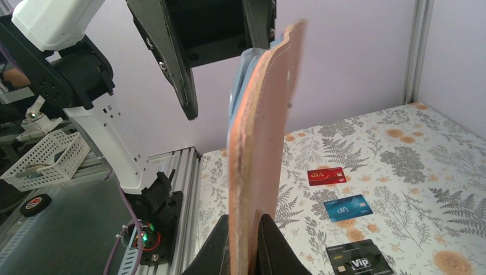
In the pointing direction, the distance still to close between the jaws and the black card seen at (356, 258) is 23.2 cm.
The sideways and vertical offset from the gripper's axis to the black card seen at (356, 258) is 19.0 cm right and 30.0 cm down.
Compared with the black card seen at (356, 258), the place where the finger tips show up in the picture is higher.
